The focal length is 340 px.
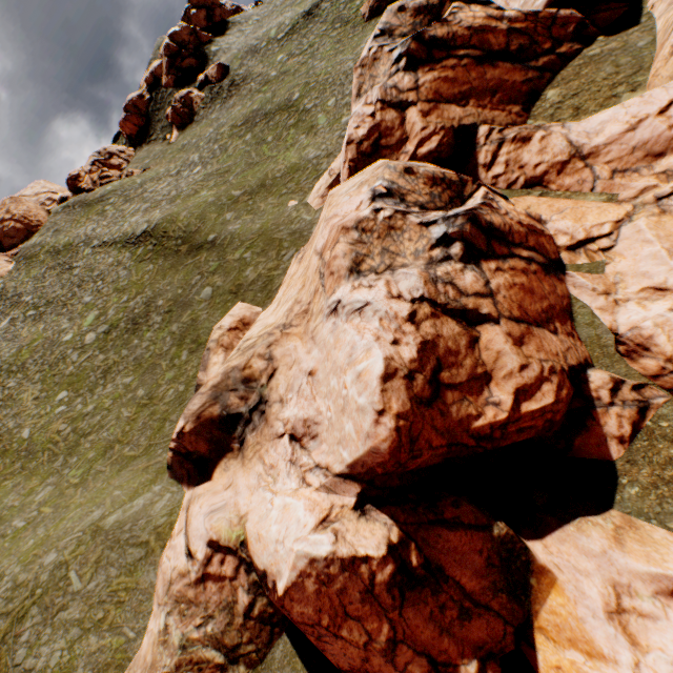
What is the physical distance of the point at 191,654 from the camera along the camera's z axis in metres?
12.2

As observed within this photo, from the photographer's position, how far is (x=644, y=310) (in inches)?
472

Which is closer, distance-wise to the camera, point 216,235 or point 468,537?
point 468,537

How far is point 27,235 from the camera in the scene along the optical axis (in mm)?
49594

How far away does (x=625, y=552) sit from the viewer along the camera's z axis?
31.4ft

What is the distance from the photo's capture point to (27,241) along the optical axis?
49281 mm

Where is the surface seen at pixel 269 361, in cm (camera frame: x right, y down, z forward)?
(-347, 128, 1747)

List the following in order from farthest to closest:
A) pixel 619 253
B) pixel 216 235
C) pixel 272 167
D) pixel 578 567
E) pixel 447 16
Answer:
pixel 272 167 → pixel 216 235 → pixel 447 16 → pixel 619 253 → pixel 578 567

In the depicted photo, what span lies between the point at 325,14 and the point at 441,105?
41.1m

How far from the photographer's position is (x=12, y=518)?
20250 mm

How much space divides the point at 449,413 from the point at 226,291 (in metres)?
21.0

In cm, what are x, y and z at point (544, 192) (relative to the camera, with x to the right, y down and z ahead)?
(1076, -744, 1744)

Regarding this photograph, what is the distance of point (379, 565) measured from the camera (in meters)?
9.93

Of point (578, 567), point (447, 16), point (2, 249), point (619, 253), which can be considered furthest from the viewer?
point (2, 249)

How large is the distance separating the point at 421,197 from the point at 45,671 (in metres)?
25.0

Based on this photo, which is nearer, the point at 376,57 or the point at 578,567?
the point at 578,567

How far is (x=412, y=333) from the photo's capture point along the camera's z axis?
444 inches

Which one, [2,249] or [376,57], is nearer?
[376,57]

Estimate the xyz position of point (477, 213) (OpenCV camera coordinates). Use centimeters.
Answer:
(551, -478, 1312)

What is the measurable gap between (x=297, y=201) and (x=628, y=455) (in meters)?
26.7

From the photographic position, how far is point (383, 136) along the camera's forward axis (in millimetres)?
21172

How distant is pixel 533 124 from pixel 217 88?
163 ft

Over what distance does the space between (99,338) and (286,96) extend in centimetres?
3386
